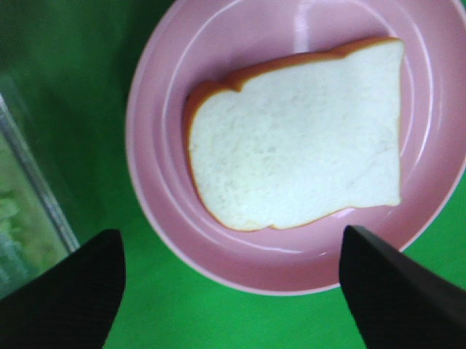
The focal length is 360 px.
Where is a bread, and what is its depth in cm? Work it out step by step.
Position in the image: (292, 138)
Opposite edges: (188, 163), (399, 118)
Span in the image = sqrt((399 - 188)^2 + (163 - 118)^2) = 216 px
True span: about 12.5 cm
Distance from the camera = focal length * true span / span in the image = 360 * 12.5 / 216 = 20.8 cm
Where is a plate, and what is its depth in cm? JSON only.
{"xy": [204, 39], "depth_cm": 18.2}
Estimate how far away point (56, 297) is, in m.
0.08
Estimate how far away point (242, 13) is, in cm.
18.4
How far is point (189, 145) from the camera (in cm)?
19.0
